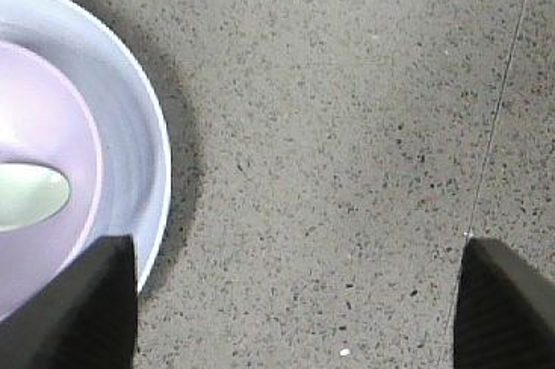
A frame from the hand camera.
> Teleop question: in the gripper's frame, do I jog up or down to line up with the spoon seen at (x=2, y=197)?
You'd move down.
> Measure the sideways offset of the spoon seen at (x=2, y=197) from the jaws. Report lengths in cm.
Something like 14.0 centimeters left.
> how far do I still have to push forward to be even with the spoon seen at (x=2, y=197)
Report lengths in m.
Something like 0.217 meters.
